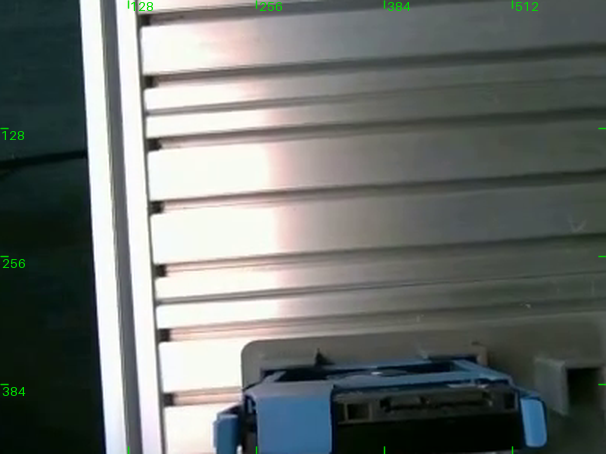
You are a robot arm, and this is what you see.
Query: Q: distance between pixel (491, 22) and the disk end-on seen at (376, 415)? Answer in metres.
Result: 0.275 meters
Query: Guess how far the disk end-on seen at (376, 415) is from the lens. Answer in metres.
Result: 0.206 meters
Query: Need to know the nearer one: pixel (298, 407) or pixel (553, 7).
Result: Pixel (298, 407)
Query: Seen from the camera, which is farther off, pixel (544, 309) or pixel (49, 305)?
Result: Pixel (49, 305)
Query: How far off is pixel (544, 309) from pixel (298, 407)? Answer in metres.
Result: 0.210 meters
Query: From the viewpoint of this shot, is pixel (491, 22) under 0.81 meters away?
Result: Yes
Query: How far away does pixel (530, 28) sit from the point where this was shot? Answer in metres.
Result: 0.374 meters
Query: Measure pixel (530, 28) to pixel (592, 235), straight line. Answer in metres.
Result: 0.135 meters
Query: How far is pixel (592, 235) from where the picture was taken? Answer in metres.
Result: 0.355 meters
